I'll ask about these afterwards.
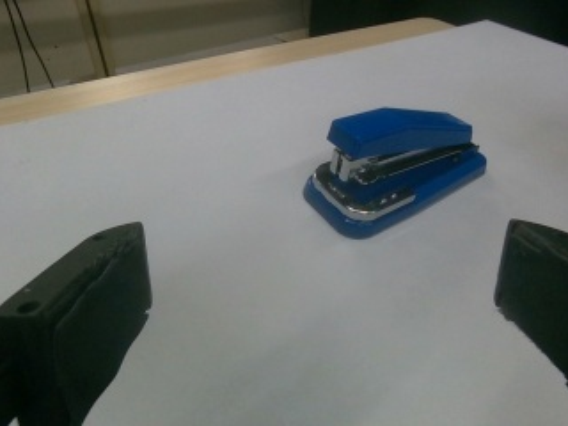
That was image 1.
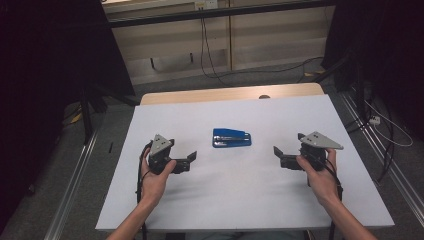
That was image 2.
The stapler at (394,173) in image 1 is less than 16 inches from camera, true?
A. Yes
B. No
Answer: A
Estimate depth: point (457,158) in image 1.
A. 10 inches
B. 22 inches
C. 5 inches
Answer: A
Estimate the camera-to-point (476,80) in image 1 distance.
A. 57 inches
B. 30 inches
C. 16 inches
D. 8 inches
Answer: C
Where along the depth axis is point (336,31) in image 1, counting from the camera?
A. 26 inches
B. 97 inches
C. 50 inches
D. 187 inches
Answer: C
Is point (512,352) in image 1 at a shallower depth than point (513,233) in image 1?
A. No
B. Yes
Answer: A
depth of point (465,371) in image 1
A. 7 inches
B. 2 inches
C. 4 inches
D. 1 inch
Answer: A
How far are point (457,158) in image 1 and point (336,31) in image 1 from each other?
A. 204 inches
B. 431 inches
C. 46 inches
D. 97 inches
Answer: C
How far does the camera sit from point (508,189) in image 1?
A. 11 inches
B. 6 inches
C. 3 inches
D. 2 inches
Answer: A
